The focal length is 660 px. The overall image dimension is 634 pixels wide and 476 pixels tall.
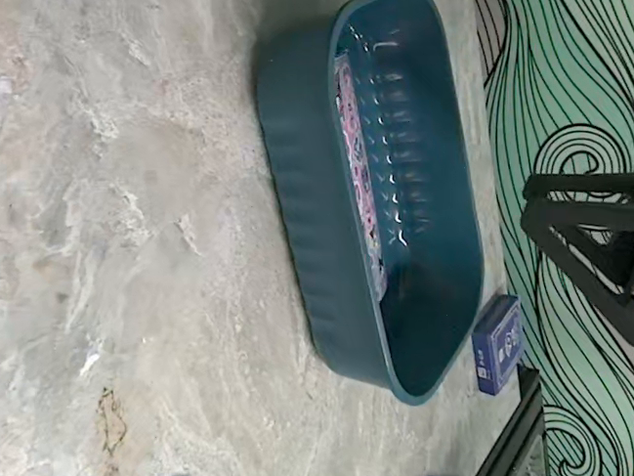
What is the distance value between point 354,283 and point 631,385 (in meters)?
0.536

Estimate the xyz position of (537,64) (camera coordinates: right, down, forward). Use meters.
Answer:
(0.250, -0.186, 0.731)

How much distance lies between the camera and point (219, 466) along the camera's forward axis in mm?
382

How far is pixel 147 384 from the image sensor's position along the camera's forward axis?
33.6cm

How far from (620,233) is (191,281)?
0.736ft

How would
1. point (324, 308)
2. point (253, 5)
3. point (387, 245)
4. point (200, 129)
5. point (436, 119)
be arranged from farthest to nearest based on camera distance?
point (387, 245) > point (436, 119) > point (324, 308) > point (253, 5) > point (200, 129)

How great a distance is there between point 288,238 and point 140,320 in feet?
0.401

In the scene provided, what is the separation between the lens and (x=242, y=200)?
1.277 feet

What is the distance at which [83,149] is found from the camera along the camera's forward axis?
298 millimetres

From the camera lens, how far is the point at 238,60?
38.3 centimetres

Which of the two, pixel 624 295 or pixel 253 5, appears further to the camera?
pixel 253 5

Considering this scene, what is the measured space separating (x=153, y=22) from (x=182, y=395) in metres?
0.182

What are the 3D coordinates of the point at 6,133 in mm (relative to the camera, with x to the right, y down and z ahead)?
(-129, -42, 268)

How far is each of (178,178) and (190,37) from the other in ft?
0.240

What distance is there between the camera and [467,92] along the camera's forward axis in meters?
0.665

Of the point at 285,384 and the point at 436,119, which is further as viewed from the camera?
the point at 436,119

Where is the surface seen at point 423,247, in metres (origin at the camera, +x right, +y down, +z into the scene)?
(0.084, 0.004, 0.534)

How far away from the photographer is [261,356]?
0.409m

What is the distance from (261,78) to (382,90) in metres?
0.140

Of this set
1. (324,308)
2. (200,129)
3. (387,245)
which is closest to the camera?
(200,129)

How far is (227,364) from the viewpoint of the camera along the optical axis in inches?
15.15

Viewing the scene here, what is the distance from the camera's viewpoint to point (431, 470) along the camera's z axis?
1.967 ft

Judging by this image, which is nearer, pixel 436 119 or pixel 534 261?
pixel 436 119
